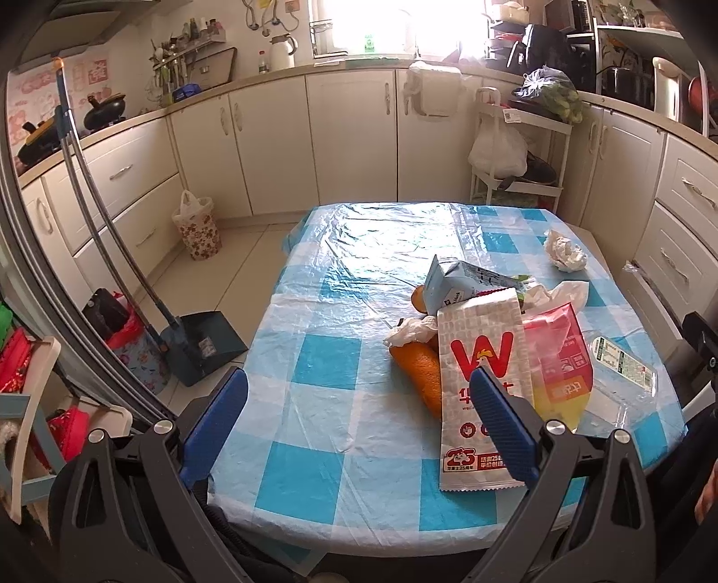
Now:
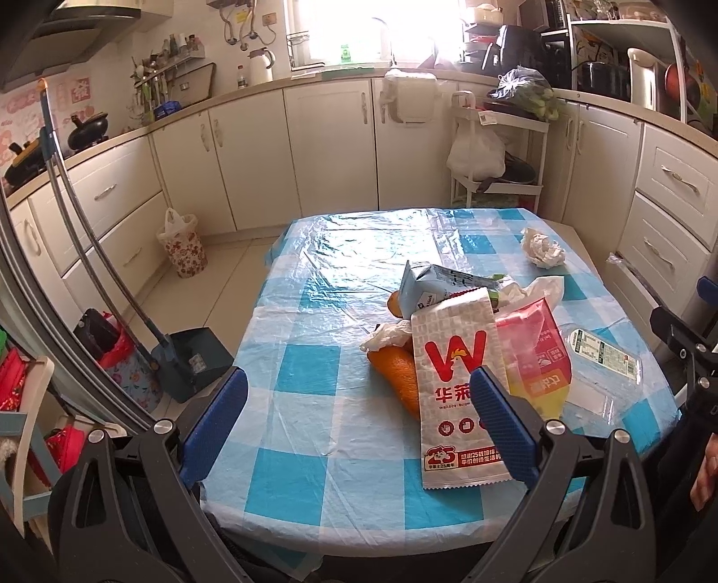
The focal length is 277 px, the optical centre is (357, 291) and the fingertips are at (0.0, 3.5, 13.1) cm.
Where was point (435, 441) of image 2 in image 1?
[455, 442]
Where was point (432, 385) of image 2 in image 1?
[456, 385]
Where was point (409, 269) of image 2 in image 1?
[437, 264]
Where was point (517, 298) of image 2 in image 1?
[542, 301]
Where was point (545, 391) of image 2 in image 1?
[566, 397]
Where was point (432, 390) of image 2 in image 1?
[456, 390]
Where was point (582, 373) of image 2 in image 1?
[602, 381]
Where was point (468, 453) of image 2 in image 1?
[488, 456]
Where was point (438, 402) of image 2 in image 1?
[462, 402]
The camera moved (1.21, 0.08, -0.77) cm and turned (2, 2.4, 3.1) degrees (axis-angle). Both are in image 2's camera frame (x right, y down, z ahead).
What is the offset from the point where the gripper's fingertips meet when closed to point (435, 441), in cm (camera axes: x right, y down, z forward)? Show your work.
Match in image 1: (455, 442)
Lens distortion: too large to triangulate
Depth by eye ≈ 16.6 cm
Right of the camera ≈ 5.4 cm
Down from the camera ≈ 10.3 cm
Offset = (right, down, depth) − fingertips = (5.4, 10.3, 16.6) − (0.0, 3.5, 13.1) = (5.4, 6.8, 3.5) cm
Would the fingertips close on that exact spot? no
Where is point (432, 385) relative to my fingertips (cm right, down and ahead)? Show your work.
Match in image 1: (456, 385)
Lens distortion: too large to triangulate
Depth by eye ≈ 18.8 cm
Right of the camera ≈ 5.5 cm
Down from the camera ≈ 6.8 cm
Offset = (right, down, depth) − fingertips = (5.5, 6.8, 18.8) − (0.0, 3.5, 13.1) = (5.5, 3.3, 5.7) cm
Would the fingertips close on that exact spot? no
